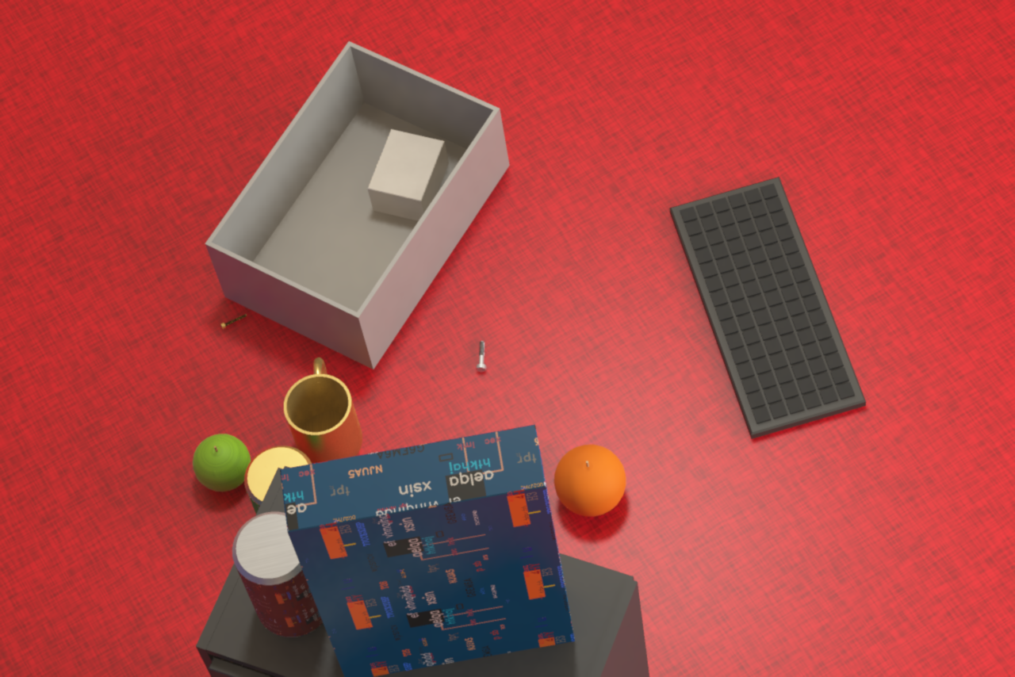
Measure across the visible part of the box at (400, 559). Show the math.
Actual size ≈ 19.6 cm
Endpoints: (305, 576), (554, 532)
Size in the image = √((554 - 305)² + (576 - 532)²) = 253 px
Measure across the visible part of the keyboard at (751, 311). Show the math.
Actual size ≈ 13.1 cm
Endpoints: (711, 326), (822, 287)
Size in the image = √((822 - 711)² + (326 - 287)²) = 118 px
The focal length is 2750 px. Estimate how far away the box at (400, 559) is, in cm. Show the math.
Distance = focal length · actual size / size in the image = 2750 · 19.6 / 253 = 213.0 cm
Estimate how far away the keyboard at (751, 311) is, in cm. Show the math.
Distance = focal length · actual size / size in the image = 2750 · 13.1 / 118 = 305.3 cm
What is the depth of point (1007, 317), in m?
3.019
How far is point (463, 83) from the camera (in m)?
3.231
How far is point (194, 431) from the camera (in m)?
3.045
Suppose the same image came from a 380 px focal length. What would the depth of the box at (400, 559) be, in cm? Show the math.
Distance = focal length · actual size / size in the image = 380 · 19.6 / 253 = 29.4 cm
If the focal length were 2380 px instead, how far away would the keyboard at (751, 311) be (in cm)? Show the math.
Distance = focal length · actual size / size in the image = 2380 · 13.1 / 118 = 264.2 cm
